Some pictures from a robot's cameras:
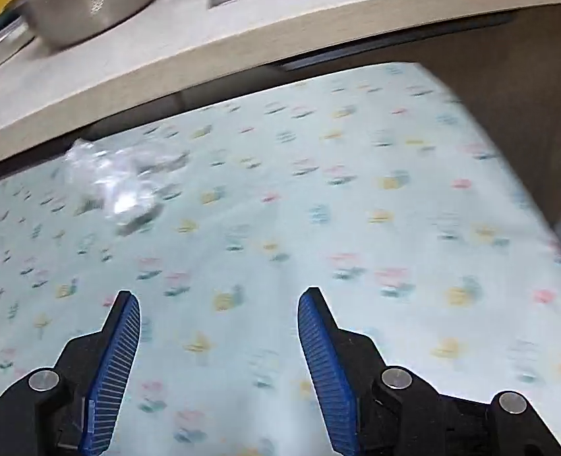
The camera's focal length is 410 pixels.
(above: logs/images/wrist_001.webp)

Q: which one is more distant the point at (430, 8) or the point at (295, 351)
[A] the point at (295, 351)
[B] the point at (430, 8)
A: B
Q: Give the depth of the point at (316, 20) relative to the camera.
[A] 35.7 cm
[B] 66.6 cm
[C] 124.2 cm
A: A
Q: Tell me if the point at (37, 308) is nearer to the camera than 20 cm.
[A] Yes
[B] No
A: B
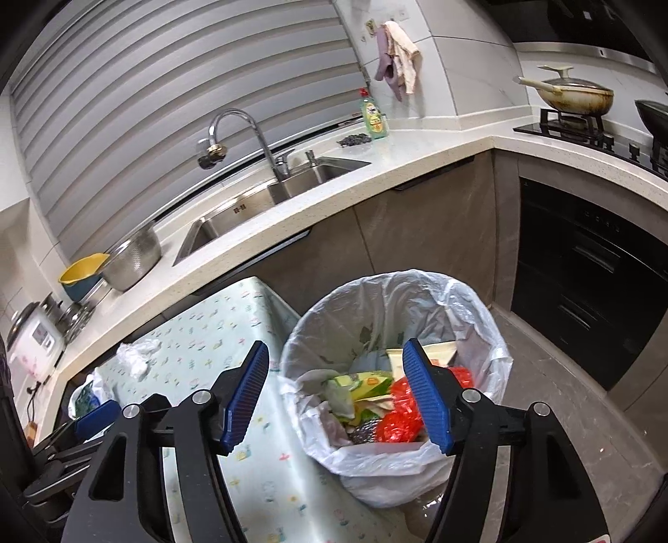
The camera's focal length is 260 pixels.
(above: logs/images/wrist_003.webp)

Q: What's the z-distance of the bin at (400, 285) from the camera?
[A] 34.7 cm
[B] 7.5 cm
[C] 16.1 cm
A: A
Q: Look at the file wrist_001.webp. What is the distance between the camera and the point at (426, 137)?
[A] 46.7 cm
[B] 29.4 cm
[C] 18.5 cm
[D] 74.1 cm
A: B
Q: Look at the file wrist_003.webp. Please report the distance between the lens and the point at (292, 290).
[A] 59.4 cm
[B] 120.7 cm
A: A
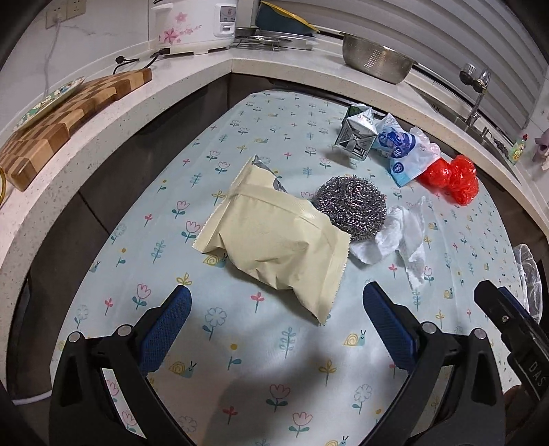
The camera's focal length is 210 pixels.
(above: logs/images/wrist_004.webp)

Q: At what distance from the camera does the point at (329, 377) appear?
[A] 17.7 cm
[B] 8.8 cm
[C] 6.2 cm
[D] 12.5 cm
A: D
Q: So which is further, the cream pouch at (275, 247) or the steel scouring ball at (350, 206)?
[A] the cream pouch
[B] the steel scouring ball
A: B
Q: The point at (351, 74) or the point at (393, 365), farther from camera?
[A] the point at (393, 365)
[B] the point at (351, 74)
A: B
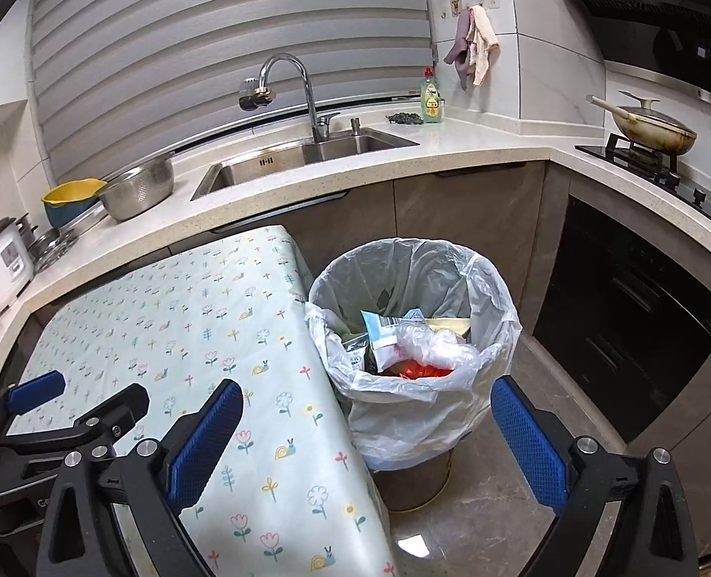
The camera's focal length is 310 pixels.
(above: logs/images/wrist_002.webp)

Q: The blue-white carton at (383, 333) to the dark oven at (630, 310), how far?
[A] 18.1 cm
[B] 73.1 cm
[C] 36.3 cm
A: B
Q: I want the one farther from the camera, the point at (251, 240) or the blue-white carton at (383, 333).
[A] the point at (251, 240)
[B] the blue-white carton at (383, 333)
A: A
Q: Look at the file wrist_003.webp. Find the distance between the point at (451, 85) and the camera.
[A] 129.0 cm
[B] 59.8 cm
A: B
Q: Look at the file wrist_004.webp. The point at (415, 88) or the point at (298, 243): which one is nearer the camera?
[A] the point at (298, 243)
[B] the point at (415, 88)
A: A
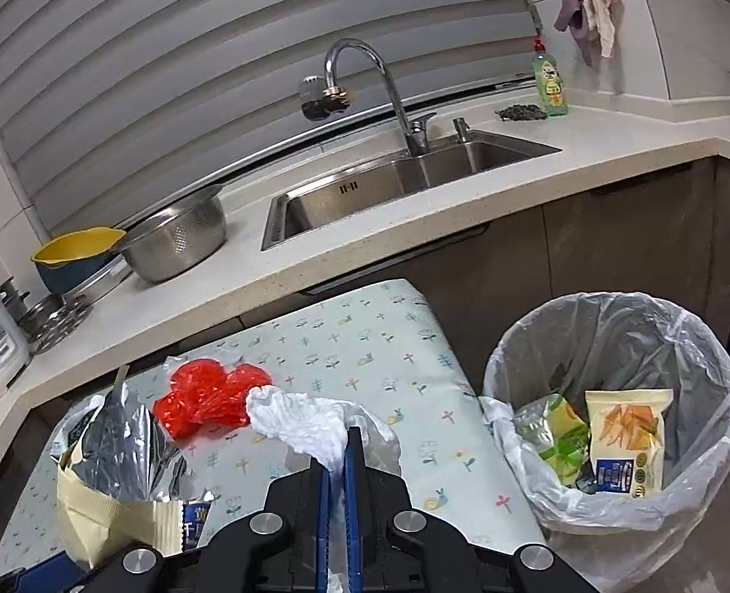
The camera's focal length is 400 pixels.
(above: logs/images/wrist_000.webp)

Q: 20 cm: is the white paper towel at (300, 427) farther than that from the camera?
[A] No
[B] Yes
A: A
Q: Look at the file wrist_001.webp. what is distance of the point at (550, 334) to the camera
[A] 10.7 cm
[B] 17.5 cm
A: B
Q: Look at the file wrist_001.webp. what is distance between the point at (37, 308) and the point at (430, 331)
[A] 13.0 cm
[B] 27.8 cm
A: B
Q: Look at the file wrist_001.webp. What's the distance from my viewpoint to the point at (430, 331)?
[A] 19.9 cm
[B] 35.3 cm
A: A
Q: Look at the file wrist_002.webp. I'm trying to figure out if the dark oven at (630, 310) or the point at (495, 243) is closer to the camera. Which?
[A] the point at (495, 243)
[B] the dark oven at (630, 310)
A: B
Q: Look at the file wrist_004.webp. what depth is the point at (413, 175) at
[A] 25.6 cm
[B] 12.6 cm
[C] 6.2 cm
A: A
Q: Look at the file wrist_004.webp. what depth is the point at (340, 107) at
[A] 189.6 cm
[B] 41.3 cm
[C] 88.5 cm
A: B
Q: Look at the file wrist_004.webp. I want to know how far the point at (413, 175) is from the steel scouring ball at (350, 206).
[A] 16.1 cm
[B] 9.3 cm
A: A
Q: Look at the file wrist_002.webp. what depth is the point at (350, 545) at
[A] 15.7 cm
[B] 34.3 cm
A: A
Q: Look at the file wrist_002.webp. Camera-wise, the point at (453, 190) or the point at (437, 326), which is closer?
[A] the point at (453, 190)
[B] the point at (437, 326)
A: B
